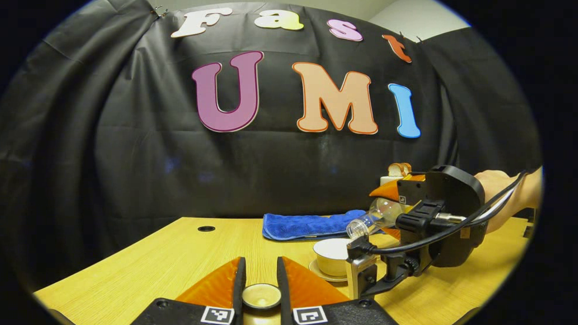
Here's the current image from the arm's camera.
- In this picture, how far from the camera is the blue cloth seen at (309,225)? Use cm. Answer in a sentence.
- It's 42.2 cm away.
- In this picture, how far from the camera is point (303,79)? Use cm. Answer in a sentence.
- It's 59.1 cm away.
- In this picture, how far from the camera is point (322,84)? Use cm. Answer in a sentence.
- It's 60.8 cm away.
- In this picture, how far from the camera is the open teacup seen at (333,256)? Use cm. Answer in a sentence.
- It's 21.8 cm away.
- In this picture, how far from the camera is the wooden table seen at (163,261)? Use cm. Answer in a sentence.
- It's 22.8 cm away.
- In this picture, how far from the camera is point (172,292)? Use cm. Answer in a sentence.
- It's 14.8 cm away.
